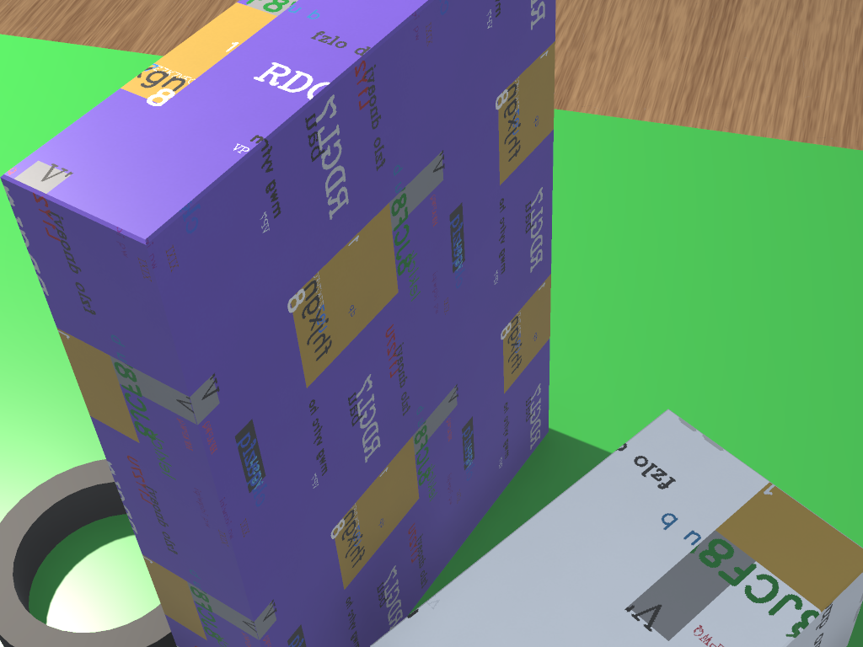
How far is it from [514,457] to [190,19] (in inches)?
67.89

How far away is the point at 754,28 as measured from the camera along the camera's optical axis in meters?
2.038

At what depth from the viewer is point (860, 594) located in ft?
1.600

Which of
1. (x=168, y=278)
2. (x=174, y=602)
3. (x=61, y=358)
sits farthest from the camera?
(x=61, y=358)

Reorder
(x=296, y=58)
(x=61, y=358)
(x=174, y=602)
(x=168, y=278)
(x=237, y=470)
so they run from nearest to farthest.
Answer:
(x=168, y=278), (x=296, y=58), (x=237, y=470), (x=174, y=602), (x=61, y=358)

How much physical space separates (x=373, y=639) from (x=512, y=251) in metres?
0.167

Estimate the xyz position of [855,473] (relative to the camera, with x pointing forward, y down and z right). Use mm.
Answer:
(580, 68, 192)

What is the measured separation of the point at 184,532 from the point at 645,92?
5.354 feet

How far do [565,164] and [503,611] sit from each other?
0.346m

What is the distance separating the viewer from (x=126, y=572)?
1.850 ft

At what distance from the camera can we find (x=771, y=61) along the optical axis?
1973mm

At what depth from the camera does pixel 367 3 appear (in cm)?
37.2

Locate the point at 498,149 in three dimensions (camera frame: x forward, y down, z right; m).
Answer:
(0.446, -0.061, 0.023)

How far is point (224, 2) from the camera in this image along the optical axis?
217.9 centimetres

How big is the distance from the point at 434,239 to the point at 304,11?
0.308 feet

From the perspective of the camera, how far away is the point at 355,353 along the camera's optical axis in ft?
1.355

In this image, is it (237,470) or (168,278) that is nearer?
(168,278)

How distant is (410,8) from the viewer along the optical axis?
0.369m

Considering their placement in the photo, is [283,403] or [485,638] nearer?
[283,403]

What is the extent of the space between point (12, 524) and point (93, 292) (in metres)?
0.256

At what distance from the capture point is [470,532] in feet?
1.860

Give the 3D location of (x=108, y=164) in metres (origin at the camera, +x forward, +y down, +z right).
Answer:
(0.325, -0.040, -0.082)
